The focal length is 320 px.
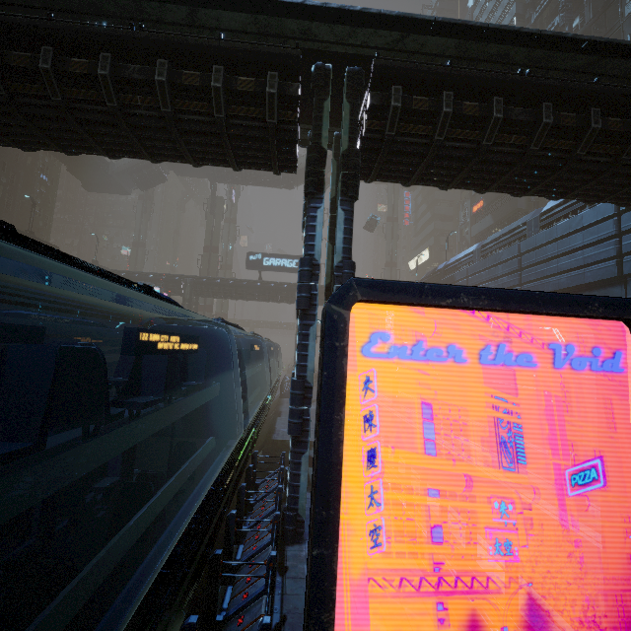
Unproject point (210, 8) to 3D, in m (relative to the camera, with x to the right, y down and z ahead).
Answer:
(-2.42, -7.08, 7.27)

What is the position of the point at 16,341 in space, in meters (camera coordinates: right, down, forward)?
(-3.92, 0.34, 4.13)

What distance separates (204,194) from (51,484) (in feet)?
284

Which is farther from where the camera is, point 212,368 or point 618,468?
point 212,368

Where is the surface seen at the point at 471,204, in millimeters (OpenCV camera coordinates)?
(23326, -16556, 47094)

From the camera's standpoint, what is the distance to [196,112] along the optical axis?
824cm

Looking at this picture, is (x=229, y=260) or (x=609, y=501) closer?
(x=609, y=501)

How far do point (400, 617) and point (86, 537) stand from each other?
5.22 m

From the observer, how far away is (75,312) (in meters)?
37.0

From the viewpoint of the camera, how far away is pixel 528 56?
26.2ft

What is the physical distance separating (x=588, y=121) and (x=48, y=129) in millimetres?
14830

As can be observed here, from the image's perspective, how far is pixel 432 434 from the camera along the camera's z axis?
60.2 feet

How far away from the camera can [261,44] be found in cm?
783

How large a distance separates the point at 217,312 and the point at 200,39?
2050 inches

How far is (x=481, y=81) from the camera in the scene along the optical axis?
8.08m

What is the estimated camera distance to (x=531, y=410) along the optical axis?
18.0 meters

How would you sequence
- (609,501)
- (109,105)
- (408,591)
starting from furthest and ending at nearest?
(109,105)
(408,591)
(609,501)

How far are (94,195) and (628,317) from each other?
9987 cm

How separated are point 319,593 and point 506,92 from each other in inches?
432

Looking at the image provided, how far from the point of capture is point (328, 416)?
196cm

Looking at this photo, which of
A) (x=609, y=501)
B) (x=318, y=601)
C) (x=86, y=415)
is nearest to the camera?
(x=318, y=601)

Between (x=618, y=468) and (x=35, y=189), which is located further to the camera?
(x=35, y=189)

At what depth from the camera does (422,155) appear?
361 inches
